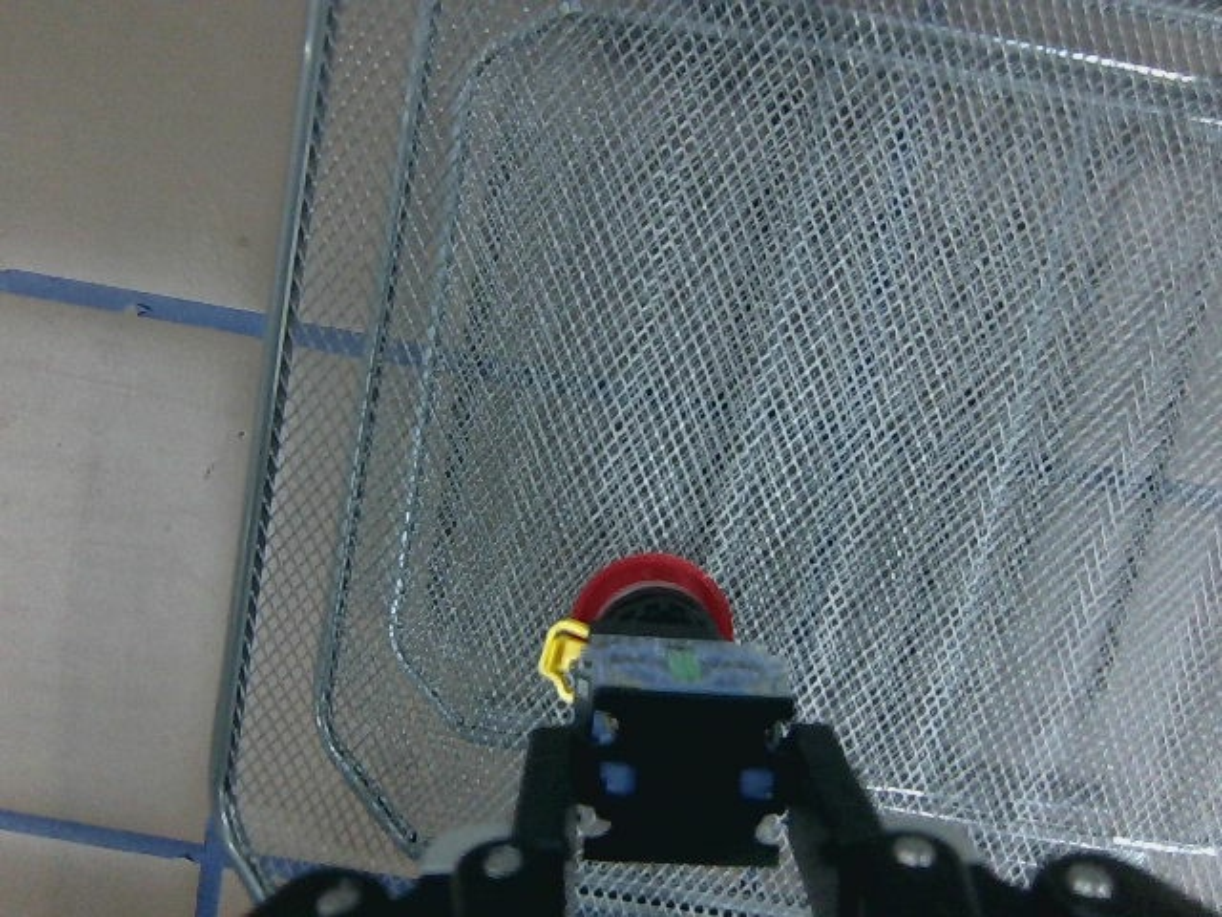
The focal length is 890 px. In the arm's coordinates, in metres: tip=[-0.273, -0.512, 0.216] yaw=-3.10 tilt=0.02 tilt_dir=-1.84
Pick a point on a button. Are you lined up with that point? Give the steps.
Button: at (653, 597)
Where the gripper would land: (680, 778)
Offset right in the image ≈ -0.003 m
Offset up in the image ≈ 0.024 m
Image right, in the arm's axes = (cos(yaw), sin(yaw)) = (cos(-3.10), sin(-3.10)) = (-0.999, -0.042)
Image up, in the arm's axes = (-sin(yaw), cos(yaw)) = (0.042, -0.999)
Move = offset right · image right + offset up · image up = -0.003 · (-0.999, -0.042) + 0.024 · (0.042, -0.999) = (0.004, -0.024) m
Goal = tip + move = (-0.273, -0.512) + (0.004, -0.024) = (-0.269, -0.536) m
Distance to move = √(0.004² + (-0.024)²) = 0.024 m
Lined up (within 0.02 m)? 0.024 ≥ 0.02, so no
